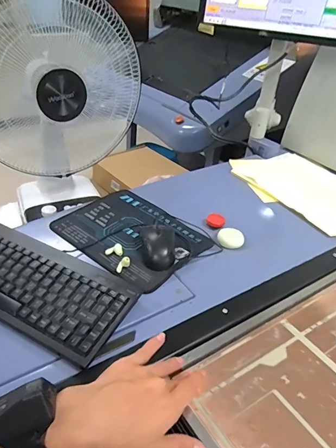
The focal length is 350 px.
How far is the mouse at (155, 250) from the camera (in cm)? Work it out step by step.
Endpoints: (157, 224), (157, 271)
Real size: about 8.3 cm
Size in the image = 271 - 224 = 47 px
Depth = focal length * real size / size in the image = 350 * 8.3 / 47 = 61.8 cm
